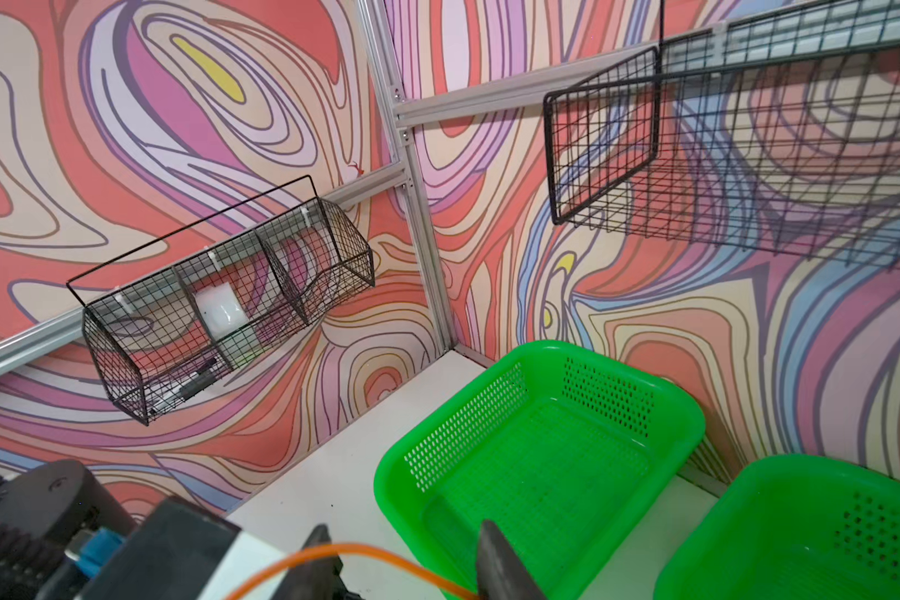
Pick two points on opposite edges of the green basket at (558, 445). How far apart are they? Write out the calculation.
True size ≈ 26.5 cm
Edges: (452, 398), (626, 535)
Apparent size = √((626 − 452)² + (535 − 398)²) = 221 px
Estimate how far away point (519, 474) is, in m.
0.542
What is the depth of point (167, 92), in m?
0.494
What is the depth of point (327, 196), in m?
0.620
